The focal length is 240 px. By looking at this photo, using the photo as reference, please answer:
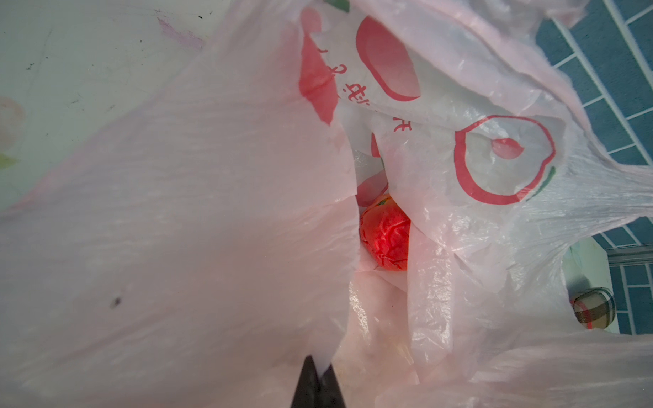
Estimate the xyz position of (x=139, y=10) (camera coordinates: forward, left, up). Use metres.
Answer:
(0.206, 0.157, 0.151)

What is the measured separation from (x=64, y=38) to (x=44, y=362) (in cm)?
20.3

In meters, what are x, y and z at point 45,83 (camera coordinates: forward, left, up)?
(0.160, 0.190, 0.077)

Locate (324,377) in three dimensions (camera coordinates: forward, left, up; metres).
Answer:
(0.074, 0.001, -0.053)

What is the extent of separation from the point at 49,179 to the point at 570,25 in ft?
1.94

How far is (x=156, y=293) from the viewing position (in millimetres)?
151

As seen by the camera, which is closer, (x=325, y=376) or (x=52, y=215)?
(x=325, y=376)

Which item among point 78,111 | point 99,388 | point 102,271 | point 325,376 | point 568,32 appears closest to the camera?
point 325,376

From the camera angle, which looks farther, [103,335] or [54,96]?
[54,96]

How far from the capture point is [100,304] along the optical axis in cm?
13.8

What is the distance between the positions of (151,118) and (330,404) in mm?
218

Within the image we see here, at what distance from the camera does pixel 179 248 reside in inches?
6.49

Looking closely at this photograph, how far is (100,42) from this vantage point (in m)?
0.18

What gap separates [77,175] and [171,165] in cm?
5.6

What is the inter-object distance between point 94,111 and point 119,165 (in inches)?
1.58

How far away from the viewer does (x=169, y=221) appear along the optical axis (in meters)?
0.17

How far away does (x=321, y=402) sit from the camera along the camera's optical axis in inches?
2.52

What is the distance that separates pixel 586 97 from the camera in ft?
1.38

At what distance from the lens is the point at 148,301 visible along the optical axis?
0.15 meters

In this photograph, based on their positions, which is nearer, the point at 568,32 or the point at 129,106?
the point at 129,106

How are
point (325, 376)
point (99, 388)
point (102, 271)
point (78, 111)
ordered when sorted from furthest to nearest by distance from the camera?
point (78, 111)
point (102, 271)
point (99, 388)
point (325, 376)

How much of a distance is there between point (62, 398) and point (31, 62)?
0.20 metres

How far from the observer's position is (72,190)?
0.497ft
